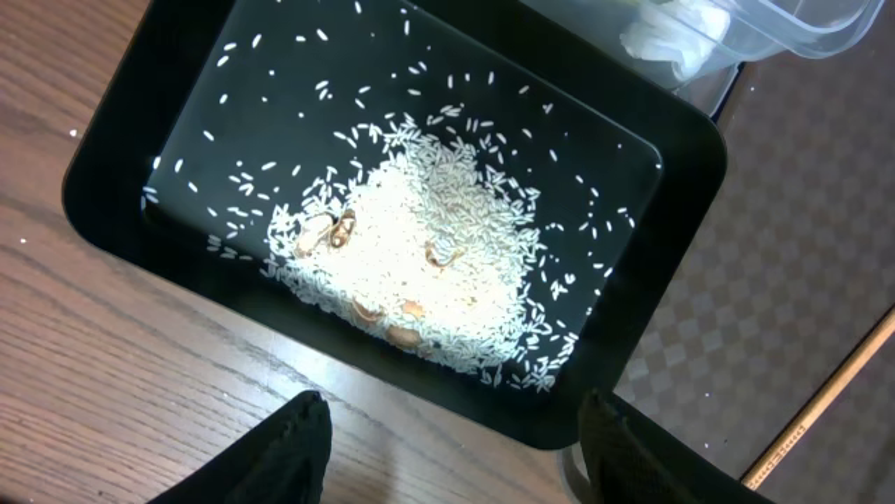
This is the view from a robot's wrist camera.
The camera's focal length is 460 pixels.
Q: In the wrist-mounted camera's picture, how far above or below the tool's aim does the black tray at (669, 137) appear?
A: 0.020 metres up.
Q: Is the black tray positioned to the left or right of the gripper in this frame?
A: Right.
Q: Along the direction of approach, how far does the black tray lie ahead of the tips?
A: Approx. 0.177 metres.
